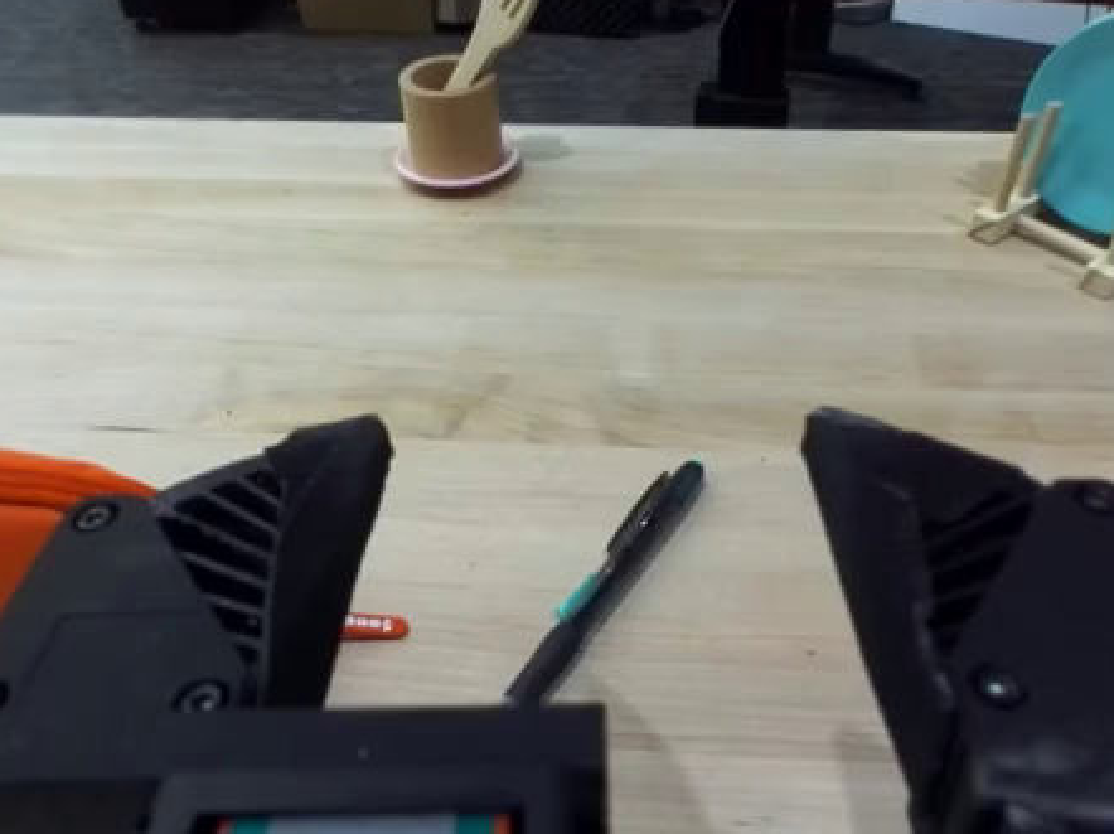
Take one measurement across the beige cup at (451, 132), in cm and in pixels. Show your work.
Physical span ≈ 7.7 cm
Opposite edges: (445, 56), (456, 176)
Span in pixels = √((456 − 445)² + (176 − 56)²) = 121 px
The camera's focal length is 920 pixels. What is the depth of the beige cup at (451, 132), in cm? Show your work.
Depth = focal length × physical span / span in pixels = 920 × 7.7 / 121 = 58.5 cm
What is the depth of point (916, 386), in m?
0.424
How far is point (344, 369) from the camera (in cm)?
44.2
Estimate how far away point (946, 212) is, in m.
0.541
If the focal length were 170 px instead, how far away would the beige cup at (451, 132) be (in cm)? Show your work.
Depth = focal length × physical span / span in pixels = 170 × 7.7 / 121 = 10.8 cm
